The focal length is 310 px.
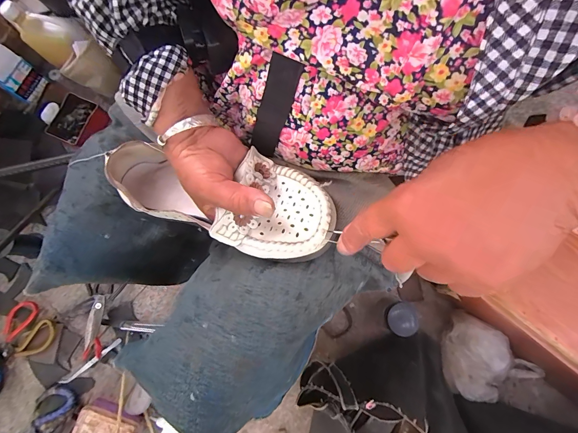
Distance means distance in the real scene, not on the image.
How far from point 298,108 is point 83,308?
66.8 centimetres

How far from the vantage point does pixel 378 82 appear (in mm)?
208

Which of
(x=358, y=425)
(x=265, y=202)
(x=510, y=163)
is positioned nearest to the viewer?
(x=510, y=163)

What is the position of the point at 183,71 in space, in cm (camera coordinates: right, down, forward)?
(-8.9, -12.2, 25.3)

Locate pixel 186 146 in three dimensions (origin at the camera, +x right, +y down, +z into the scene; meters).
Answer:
(-0.087, -0.059, 0.258)

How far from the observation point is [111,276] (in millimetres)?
398

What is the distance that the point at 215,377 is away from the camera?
0.249m

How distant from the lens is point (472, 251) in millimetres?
171

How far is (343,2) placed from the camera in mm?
187

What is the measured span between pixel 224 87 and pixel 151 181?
136 mm

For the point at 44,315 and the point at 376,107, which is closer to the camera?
the point at 376,107

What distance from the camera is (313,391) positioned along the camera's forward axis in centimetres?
47.9

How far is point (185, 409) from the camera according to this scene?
24.4 cm

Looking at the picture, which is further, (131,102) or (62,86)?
(62,86)

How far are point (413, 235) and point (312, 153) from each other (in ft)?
0.416

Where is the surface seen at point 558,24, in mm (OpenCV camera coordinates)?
(126, -90, 148)

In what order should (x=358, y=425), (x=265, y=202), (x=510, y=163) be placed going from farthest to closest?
1. (x=358, y=425)
2. (x=265, y=202)
3. (x=510, y=163)

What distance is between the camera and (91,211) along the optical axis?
350mm

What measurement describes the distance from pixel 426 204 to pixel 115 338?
28.07 inches

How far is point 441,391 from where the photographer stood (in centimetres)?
53.4

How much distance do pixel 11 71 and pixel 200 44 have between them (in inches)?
21.63

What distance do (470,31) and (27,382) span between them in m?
0.917

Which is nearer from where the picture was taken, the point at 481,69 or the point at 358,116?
the point at 481,69
